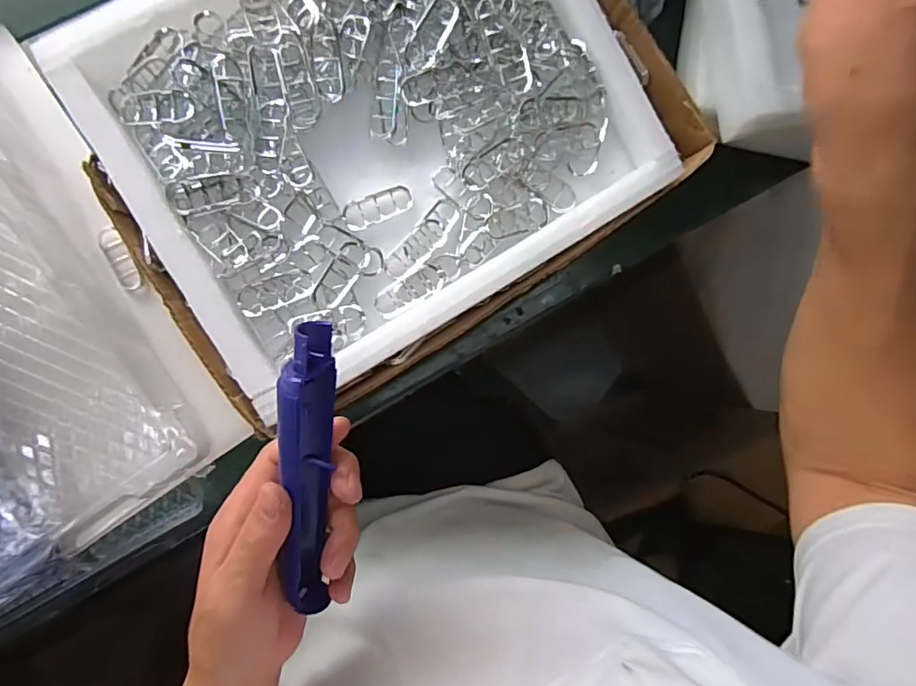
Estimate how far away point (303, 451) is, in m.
0.272
